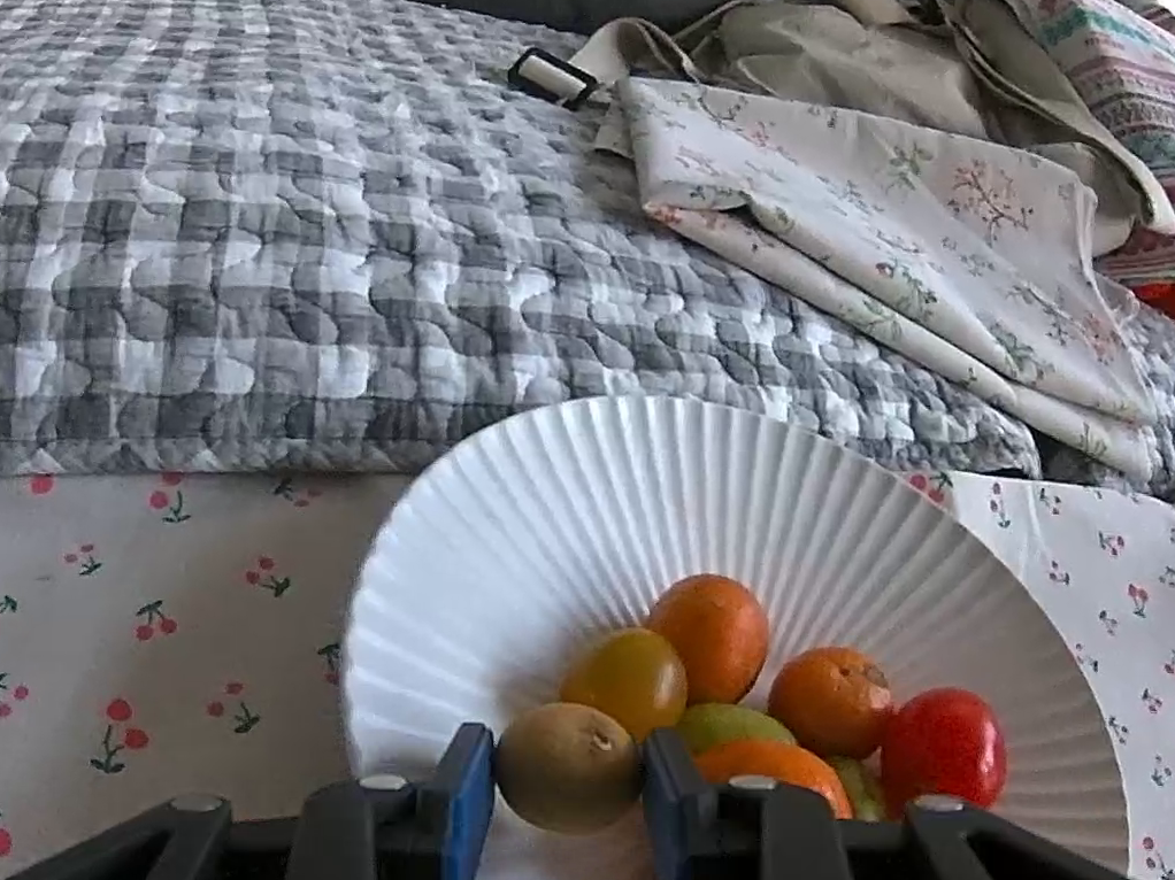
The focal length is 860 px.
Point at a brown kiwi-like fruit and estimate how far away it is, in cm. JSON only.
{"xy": [565, 764], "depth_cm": 13.8}
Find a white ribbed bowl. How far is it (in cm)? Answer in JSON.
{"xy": [552, 525], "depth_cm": 23.1}
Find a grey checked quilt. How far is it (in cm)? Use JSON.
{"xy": [40, 220], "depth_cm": 21.8}
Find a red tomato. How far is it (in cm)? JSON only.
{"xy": [941, 743], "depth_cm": 19.3}
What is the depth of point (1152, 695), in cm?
28.7
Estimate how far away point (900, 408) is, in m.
0.326
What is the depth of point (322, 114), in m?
0.306
